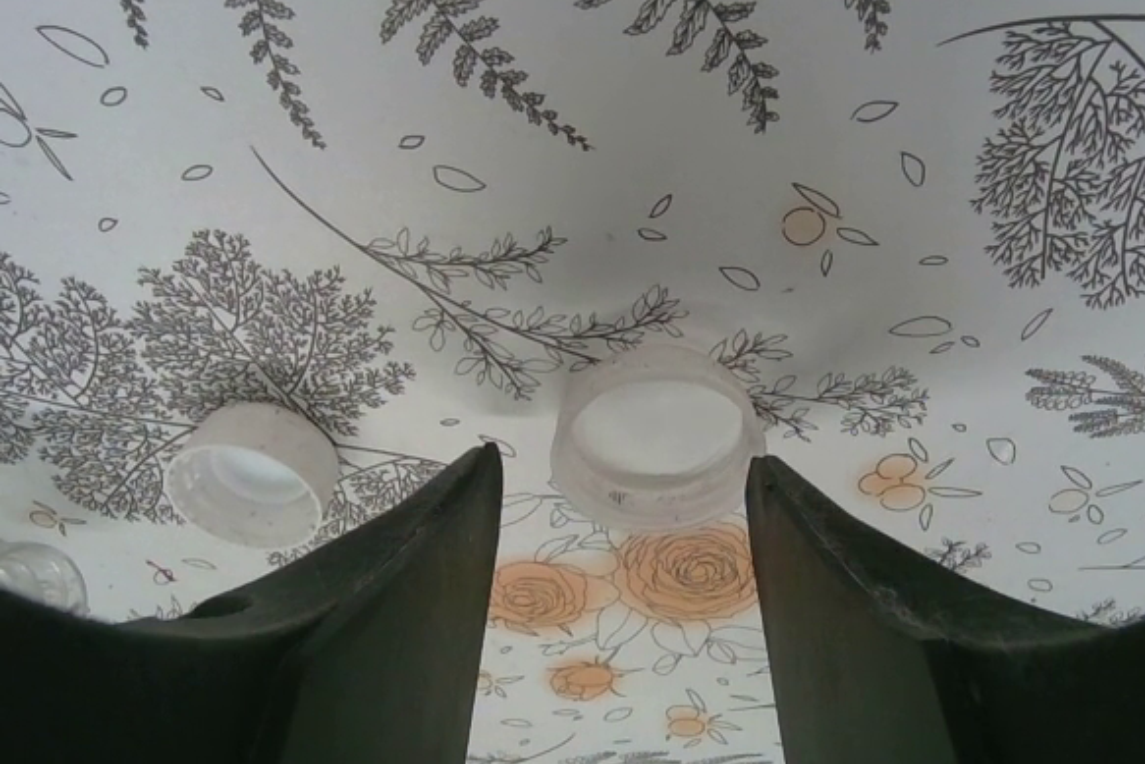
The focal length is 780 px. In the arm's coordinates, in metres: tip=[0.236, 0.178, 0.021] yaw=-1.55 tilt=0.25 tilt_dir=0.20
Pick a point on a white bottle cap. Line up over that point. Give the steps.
White bottle cap: pixel (256, 474)
Spot straight below the gripper: (626, 431)
Offset right in the image ≈ -0.078 m
Offset up in the image ≈ -0.010 m
Image right, in the arm's axes = (cos(yaw), sin(yaw)) = (cos(-1.55), sin(-1.55)) = (0.021, -1.000)
Image up, in the arm's axes = (-sin(yaw), cos(yaw)) = (1.000, 0.021)
Move = offset right × image right + offset up × image up = -0.078 × (0.021, -1.000) + (-0.010) × (1.000, 0.021) = (-0.012, 0.078) m
New position = tip + move = (0.236, 0.178) + (-0.012, 0.078) = (0.224, 0.256) m
Length of the move = √((-0.012)² + 0.078²) = 0.079 m
Lined up before moving (within 0.02 m)? 0.079 ≥ 0.02, so no
